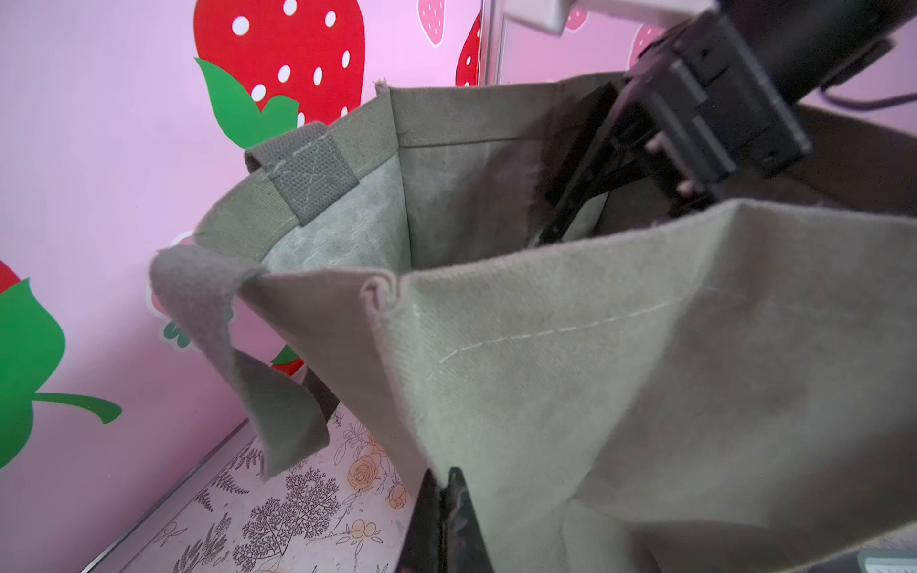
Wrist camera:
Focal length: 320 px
How far must the fingertips go to be at the cloth located at (595, 371)?

2.2 inches in a straight line.

